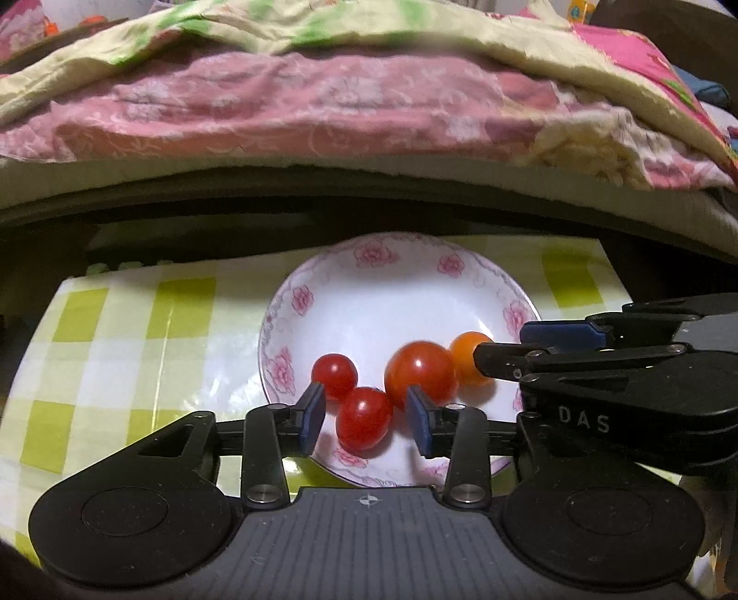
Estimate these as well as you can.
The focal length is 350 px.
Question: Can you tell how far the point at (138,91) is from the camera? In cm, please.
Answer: 17.8 centimetres.

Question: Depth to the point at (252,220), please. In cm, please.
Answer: 25.4 centimetres.

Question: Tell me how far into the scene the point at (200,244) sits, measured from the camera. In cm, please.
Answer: 26.7 centimetres.

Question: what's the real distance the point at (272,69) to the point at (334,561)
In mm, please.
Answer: 260 millimetres.

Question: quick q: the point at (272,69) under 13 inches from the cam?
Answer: Yes.

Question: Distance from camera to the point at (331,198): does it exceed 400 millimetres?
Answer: No.

